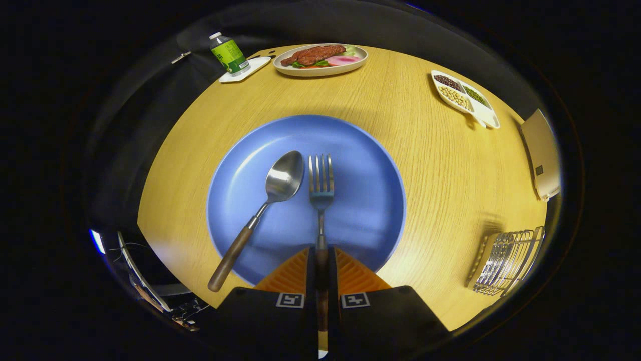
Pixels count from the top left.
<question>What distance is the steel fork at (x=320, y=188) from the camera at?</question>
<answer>Around 161 mm.</answer>
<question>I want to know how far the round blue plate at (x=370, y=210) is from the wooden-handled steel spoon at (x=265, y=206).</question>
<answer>Around 104 mm.</answer>
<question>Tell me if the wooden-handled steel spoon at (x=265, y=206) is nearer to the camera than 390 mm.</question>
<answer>Yes.</answer>
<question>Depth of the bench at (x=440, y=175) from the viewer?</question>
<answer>Around 160 mm.</answer>
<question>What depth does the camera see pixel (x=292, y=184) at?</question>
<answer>Around 165 mm.</answer>
